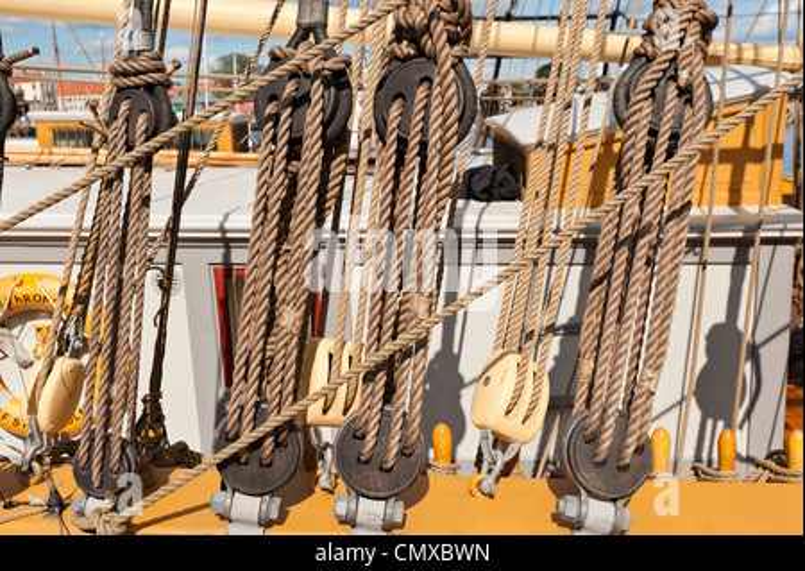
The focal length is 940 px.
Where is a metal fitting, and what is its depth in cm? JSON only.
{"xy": [369, 514], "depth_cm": 179.2}
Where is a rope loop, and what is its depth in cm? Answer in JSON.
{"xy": [315, 61], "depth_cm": 174.1}
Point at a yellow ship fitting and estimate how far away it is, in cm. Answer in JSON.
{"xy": [324, 407], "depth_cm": 188.6}
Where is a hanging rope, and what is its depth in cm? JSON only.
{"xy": [120, 278], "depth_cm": 187.7}
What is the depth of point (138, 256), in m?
1.874
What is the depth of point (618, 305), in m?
1.794
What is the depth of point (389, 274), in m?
1.787
